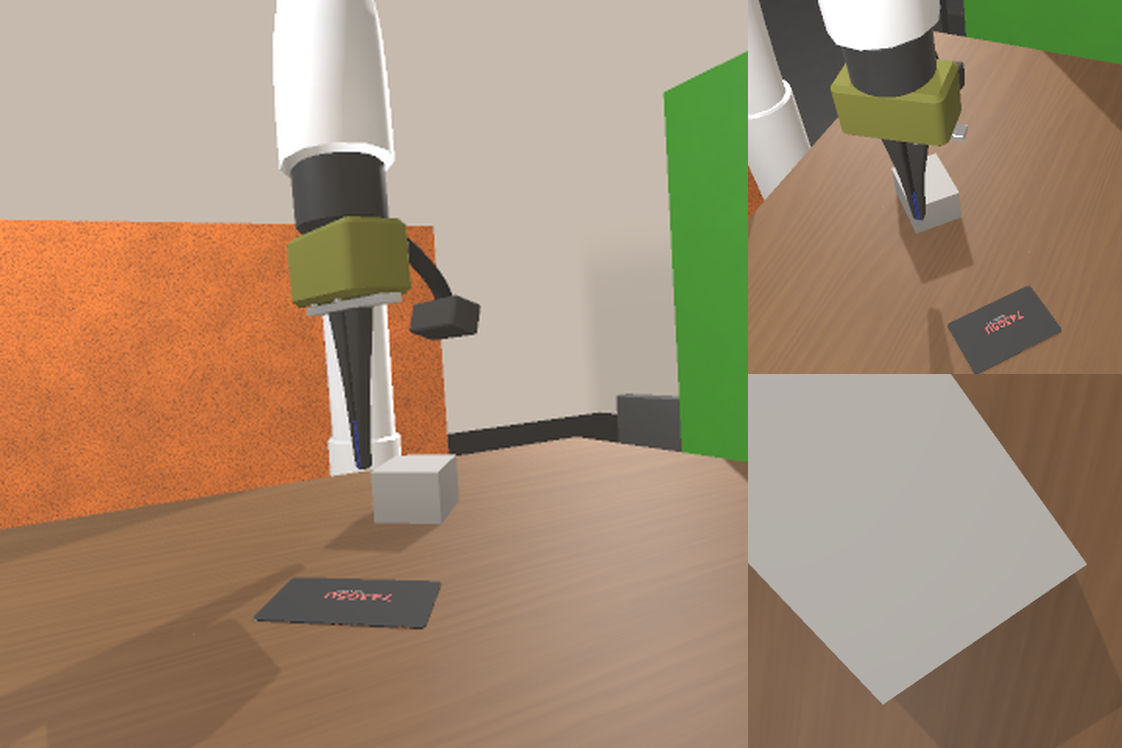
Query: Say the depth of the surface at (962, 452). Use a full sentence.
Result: From where the picture was taken, the surface at (962, 452) is about 9.4 cm away.
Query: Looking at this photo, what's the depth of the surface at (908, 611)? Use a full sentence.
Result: The surface at (908, 611) appears at a camera distance of 10.4 cm.
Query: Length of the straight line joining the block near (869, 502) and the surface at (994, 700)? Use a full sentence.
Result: Taking depth into account, the block near (869, 502) and the surface at (994, 700) are 8.2 cm apart.
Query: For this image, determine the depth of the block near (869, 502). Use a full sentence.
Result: Along the camera's viewing axis, the block near (869, 502) is 9.7 cm out.
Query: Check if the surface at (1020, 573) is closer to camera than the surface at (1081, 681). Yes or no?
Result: Yes.
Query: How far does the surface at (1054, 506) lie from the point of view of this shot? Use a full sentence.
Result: The estimated depth of the surface at (1054, 506) from the camera is 13.5 cm.
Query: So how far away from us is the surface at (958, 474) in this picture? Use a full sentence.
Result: The distance between the camera and the surface at (958, 474) comes out to 9.5 cm.
